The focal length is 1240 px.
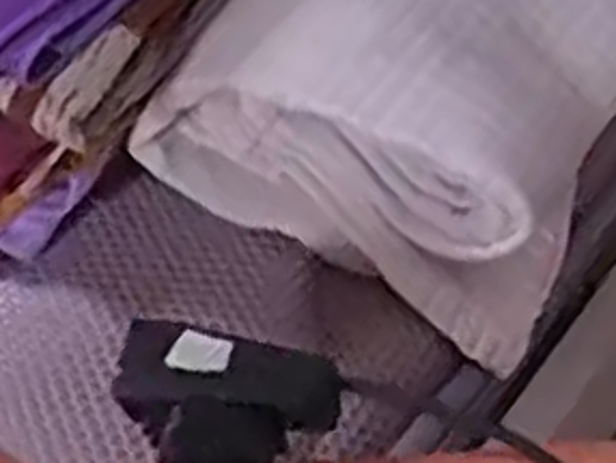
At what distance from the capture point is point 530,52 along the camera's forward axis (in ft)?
1.68

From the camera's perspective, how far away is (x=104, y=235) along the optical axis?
0.52 metres

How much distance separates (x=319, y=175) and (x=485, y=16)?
95 mm

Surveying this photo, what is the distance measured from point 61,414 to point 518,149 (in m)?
0.20

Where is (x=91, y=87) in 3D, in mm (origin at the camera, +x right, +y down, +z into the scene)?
(-79, -53, 456)

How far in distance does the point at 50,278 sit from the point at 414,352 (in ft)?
0.49

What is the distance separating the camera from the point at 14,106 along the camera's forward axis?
1.494 ft

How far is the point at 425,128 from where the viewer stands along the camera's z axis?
459 mm

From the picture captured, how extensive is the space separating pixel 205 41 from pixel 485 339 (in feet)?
0.54

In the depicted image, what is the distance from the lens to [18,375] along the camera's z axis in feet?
1.57

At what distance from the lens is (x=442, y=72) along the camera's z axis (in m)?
0.48

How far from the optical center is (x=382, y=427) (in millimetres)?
391

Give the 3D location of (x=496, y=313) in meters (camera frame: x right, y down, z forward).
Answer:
(0.078, 0.034, 0.511)

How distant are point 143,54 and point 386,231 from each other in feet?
0.39

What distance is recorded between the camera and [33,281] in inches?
19.95

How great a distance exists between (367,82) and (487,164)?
0.06 meters

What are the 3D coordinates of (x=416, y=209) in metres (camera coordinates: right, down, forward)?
(0.043, -0.009, 0.492)

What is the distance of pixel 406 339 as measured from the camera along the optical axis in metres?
0.50
